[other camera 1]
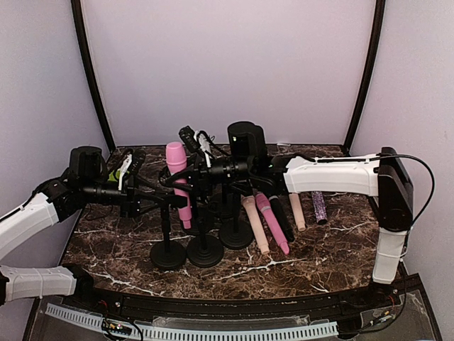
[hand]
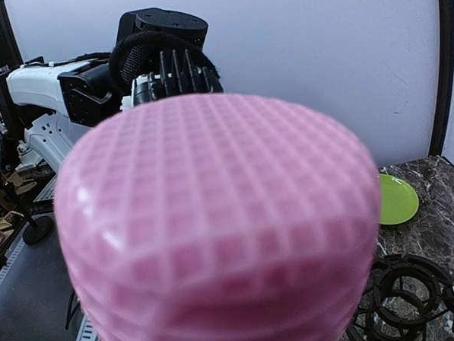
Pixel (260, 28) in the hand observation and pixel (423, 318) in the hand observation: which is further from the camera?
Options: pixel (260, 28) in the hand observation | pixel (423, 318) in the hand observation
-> pixel (260, 28) in the hand observation
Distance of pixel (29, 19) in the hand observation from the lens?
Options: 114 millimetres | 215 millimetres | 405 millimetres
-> 405 millimetres
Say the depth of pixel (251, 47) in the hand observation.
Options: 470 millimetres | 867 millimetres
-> 470 millimetres
